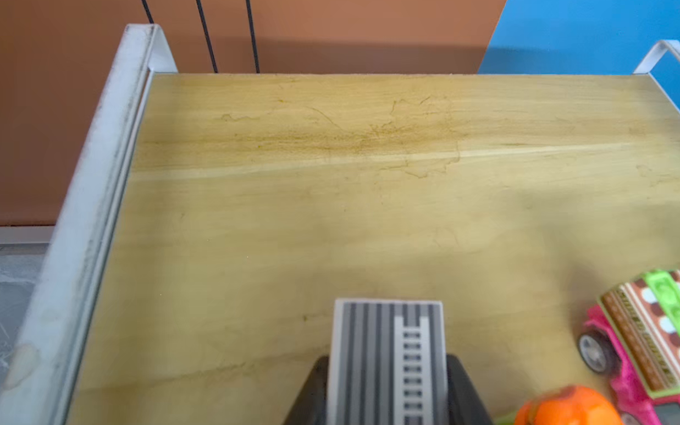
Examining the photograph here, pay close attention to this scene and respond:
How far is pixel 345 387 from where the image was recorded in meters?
0.083

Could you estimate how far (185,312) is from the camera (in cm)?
13.2

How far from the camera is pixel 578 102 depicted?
0.190 metres

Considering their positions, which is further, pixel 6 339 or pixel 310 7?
pixel 6 339

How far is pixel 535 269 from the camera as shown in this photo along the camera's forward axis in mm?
143

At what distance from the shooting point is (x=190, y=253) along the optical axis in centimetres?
14.1

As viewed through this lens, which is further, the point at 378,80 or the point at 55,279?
the point at 378,80

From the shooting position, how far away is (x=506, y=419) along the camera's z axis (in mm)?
113

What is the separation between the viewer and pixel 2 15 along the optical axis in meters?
0.284

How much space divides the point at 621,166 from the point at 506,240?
8.3cm

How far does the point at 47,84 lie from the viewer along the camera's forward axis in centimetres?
33.9

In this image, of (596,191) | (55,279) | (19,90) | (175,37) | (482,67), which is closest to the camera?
(55,279)

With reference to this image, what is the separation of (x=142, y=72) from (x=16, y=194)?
0.438m

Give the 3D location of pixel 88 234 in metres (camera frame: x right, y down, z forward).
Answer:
(-0.069, 0.005, 0.116)

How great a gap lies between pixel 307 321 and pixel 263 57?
0.815 feet

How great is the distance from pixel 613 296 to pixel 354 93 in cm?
13.4

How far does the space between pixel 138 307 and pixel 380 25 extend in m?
0.250

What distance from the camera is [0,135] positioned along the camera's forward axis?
0.392m

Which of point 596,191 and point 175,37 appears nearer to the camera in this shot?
point 596,191

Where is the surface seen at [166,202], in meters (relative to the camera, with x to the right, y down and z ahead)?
(-0.064, -0.005, 0.150)

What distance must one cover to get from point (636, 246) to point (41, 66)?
0.427 m

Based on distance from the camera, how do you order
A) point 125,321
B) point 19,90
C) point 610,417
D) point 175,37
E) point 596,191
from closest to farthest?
1. point 610,417
2. point 125,321
3. point 596,191
4. point 175,37
5. point 19,90

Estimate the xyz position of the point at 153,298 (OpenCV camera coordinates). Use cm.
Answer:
(-5.9, 2.5, 13.4)
